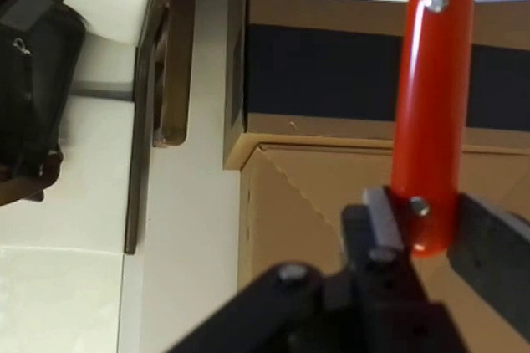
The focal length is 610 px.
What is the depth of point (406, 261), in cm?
12.6
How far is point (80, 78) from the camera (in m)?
1.254
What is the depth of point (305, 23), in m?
1.046
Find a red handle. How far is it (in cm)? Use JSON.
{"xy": [434, 75], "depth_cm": 15.3}
